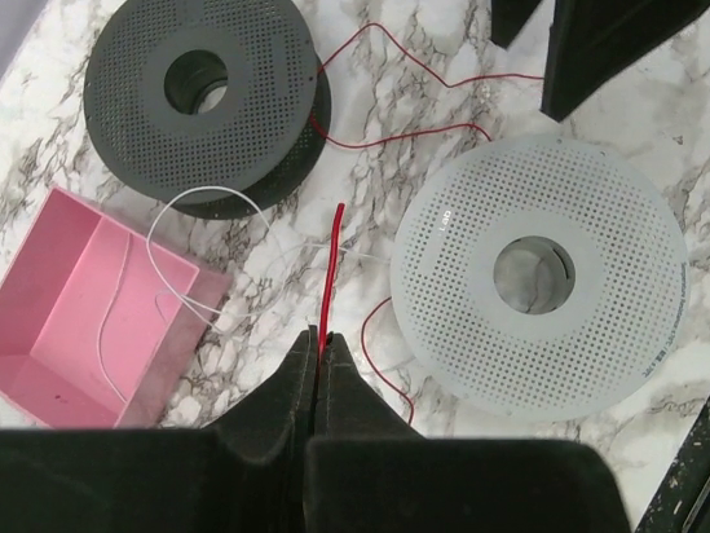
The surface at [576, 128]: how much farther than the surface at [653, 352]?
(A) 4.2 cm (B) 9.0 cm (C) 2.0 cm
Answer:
B
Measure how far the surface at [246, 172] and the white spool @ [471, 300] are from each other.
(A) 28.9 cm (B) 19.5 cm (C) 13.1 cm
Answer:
B
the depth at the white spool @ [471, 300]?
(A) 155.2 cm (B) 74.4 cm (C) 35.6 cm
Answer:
C
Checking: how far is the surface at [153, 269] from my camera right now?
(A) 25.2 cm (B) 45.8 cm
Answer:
B
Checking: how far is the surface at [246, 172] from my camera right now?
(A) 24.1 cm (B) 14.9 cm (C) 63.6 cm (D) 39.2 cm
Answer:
D
